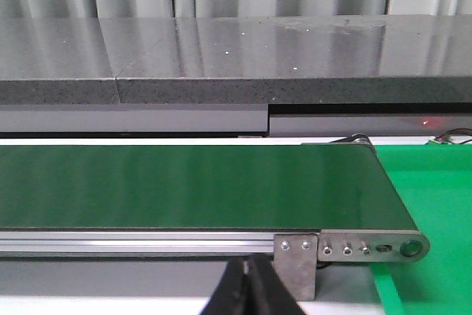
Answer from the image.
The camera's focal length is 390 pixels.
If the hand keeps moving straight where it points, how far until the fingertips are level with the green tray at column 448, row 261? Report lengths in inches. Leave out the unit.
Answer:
8.3
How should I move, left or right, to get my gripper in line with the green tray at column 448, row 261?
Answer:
right
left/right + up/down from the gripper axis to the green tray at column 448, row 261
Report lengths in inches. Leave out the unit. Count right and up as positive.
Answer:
[7.1, -4.9]
